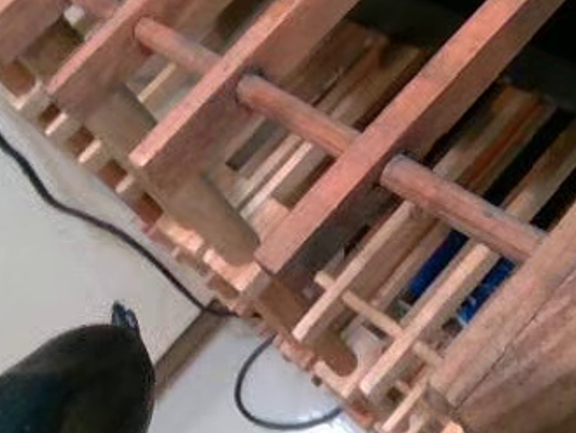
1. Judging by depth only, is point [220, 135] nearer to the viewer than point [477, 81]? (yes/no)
no
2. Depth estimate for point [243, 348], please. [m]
0.783
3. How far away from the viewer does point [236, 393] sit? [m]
0.755
